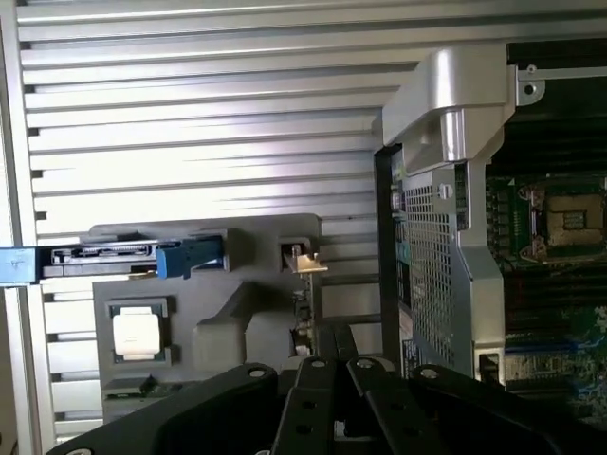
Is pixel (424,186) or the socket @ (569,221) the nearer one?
Pixel (424,186), it seems.
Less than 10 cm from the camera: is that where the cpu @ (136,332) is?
No
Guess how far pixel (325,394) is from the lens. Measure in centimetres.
About 9.1 cm.
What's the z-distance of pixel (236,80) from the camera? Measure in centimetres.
I'd say 35.1 cm.
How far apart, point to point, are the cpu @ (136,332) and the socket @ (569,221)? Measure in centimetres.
That's roughly 40.8 cm.
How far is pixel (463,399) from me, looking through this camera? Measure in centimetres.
That's 9.3 cm.
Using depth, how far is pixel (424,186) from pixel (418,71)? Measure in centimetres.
It's about 7.8 cm.
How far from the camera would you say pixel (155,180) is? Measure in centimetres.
That's 35.5 cm.
